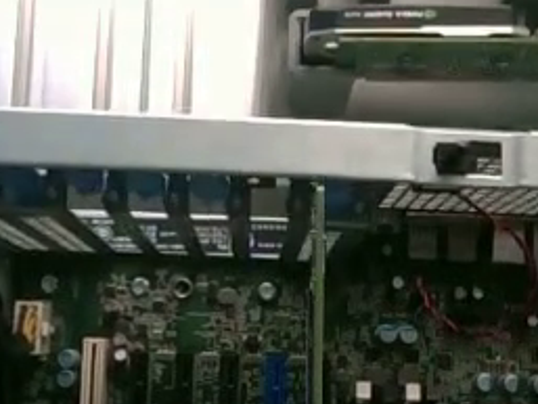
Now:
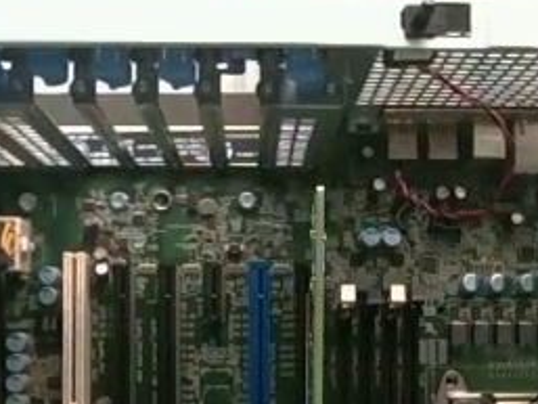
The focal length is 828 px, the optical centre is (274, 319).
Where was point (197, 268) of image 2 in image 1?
[215, 357]
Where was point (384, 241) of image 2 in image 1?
[400, 338]
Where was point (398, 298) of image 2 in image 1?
[413, 396]
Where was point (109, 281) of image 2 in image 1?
[127, 367]
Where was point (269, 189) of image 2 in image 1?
[288, 280]
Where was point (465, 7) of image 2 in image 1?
[496, 146]
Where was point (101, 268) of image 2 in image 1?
[120, 355]
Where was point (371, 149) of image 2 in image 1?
[391, 247]
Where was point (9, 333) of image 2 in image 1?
out of view
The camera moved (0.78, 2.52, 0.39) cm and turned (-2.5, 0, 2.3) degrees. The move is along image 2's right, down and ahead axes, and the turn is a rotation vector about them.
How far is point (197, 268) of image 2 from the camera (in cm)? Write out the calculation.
In image 1: (215, 357)
Lens distortion: small
Without the rotation = (215, 357) rotated by (2.5, 0, -2.3) degrees = (216, 323)
Parallax in y = 323 - 268 = 55 px
Pixels from centre = 323 - 319 = 4 px
Depth = (focal length * move down - pixels from centre * move ahead) / parallax = (828 * 2.52 - 4 * 0.39) / 55 = (2086.56 - 1.56) / 55 = 2085 / 55 = 37.9 cm
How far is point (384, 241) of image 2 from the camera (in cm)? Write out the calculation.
In image 1: (400, 338)
Lens distortion: small
Without the rotation = (400, 338) rotated by (2.5, 0, -2.3) degrees = (400, 297)
Parallax in y = 297 - 241 = 56 px
Pixels from centre = 297 - 319 = -22 px
Depth = (focal length * move down - pixels from centre * move ahead) / parallax = (828 * 2.52 - (-22) * 0.39) / 56 = (2086.56 - (-8.58)) / 56 = 2095.14 / 56 = 37.4 cm
